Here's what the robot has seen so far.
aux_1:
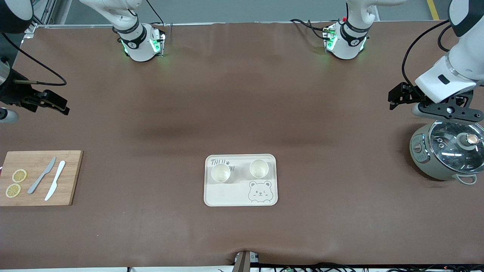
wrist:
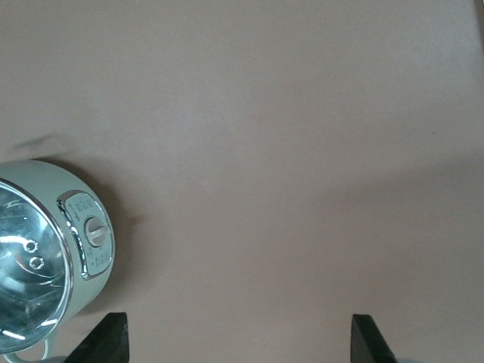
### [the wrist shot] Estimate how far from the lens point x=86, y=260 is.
Point x=86, y=260 sits about 502mm away.

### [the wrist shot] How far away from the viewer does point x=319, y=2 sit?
Depth: 521mm.

